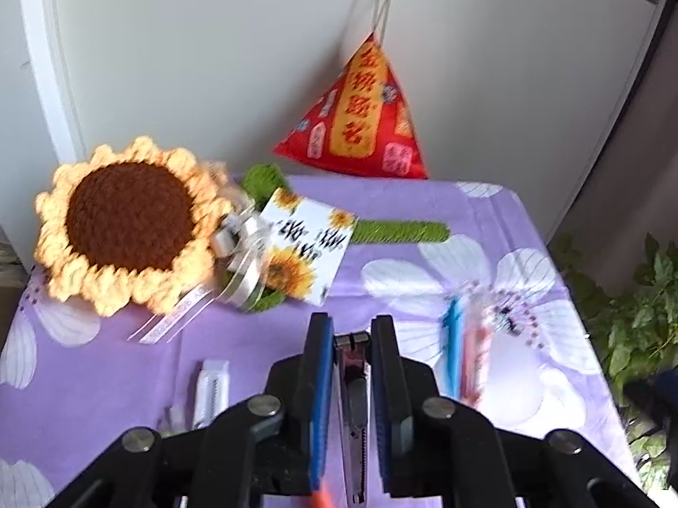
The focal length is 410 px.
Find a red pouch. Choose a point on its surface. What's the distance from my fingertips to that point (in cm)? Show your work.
Where the fingertips would meet: at (356, 330), depth ≈ 13.1 cm
Red pouch: at (356, 131), depth ≈ 53.1 cm
Ahead = object depth - fingertip depth = 53.1 - 13.1 = 40.0 cm
Right of the fingertips ≈ -0.1 cm
Down from the fingertips ≈ -15.5 cm
Straight-line distance = √(ahead² + right² + down²) = √(40.0² + (-0.1)² + (-15.5)²) = 42.9 cm
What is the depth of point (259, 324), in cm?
34.5
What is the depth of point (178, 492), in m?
0.061
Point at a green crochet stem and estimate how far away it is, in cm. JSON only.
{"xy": [263, 180], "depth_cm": 43.5}
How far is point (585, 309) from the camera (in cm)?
63.4
